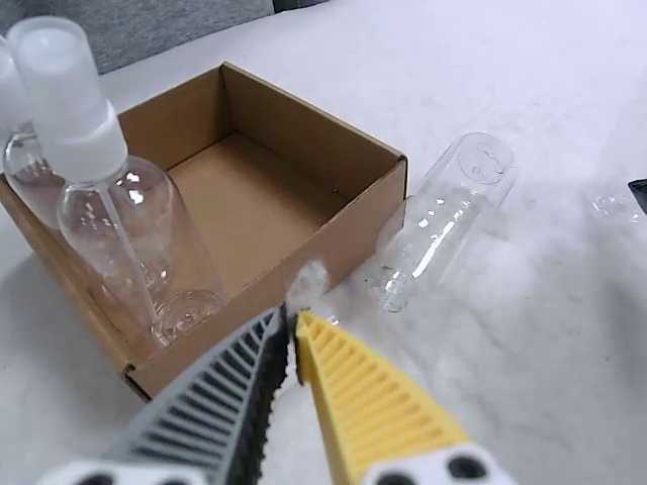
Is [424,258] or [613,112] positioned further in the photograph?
[613,112]

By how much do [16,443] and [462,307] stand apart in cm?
25.0

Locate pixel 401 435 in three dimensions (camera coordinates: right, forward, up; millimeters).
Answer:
(15, 90, -38)

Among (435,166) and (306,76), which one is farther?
(306,76)

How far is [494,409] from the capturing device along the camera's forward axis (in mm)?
216

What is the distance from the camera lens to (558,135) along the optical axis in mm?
343

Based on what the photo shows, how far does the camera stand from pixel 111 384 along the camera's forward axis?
0.854 ft

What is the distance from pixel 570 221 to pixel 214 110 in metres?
0.266

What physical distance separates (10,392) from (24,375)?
0.037 ft

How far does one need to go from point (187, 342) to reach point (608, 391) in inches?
7.71

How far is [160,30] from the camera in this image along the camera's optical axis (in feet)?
1.610

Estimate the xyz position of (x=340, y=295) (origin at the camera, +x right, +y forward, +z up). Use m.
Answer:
(0.009, 0.273, -0.030)

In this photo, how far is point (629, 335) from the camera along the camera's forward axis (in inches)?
9.03

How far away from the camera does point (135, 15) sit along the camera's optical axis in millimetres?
468

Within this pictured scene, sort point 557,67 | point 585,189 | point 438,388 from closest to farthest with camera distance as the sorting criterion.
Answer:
point 438,388 → point 585,189 → point 557,67

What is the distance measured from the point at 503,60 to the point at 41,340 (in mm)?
438

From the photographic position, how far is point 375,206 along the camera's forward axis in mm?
263

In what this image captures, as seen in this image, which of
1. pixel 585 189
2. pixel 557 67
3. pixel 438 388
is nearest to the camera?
pixel 438 388

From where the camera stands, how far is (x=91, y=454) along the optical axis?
233 mm

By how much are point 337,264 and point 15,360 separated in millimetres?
203

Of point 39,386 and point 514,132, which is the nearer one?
point 39,386

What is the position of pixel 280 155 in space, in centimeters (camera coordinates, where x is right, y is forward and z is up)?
(-3.5, 36.3, 7.2)

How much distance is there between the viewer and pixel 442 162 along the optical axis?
0.318 m
